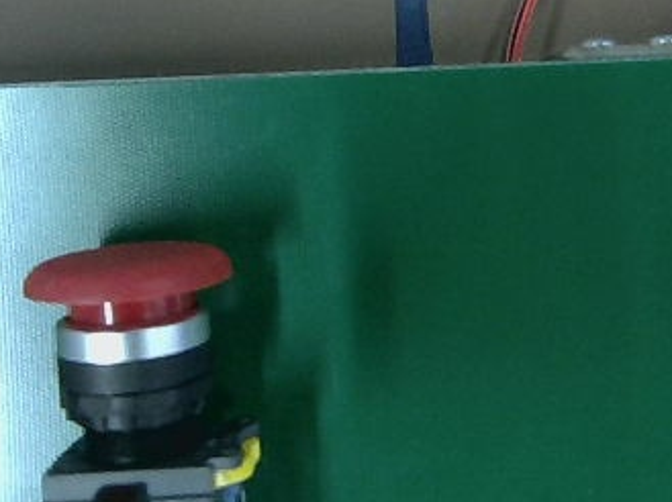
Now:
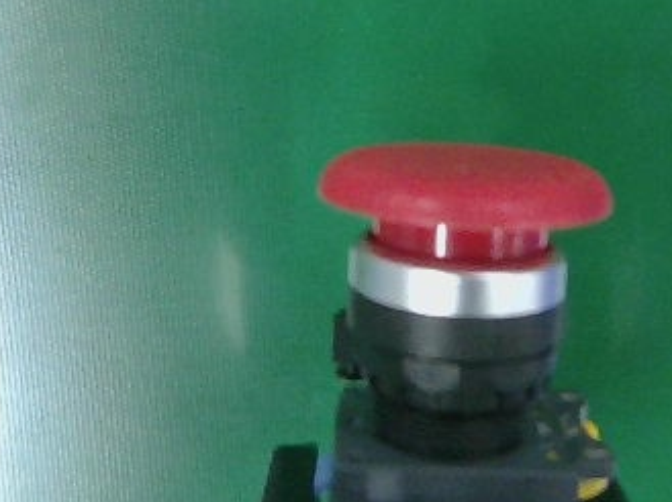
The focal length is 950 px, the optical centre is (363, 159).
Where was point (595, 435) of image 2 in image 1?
moved
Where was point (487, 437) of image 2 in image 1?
moved
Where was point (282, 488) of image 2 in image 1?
on the gripper
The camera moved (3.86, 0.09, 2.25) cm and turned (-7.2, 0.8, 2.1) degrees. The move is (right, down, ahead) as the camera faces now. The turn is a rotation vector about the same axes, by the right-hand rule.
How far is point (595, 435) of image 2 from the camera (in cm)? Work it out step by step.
Match in image 1: it moved, so can't triangulate
Depth ≈ 13.5 cm
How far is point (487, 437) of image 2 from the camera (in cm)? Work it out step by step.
Match in image 1: it moved, so can't triangulate
Depth ≈ 12.7 cm
